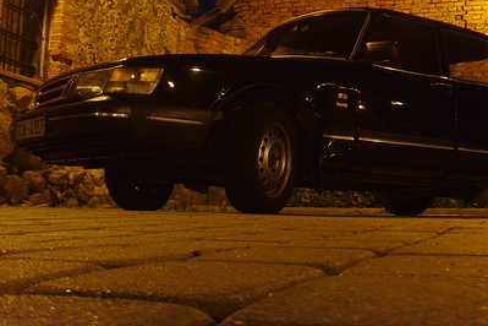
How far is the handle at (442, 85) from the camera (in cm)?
462.4
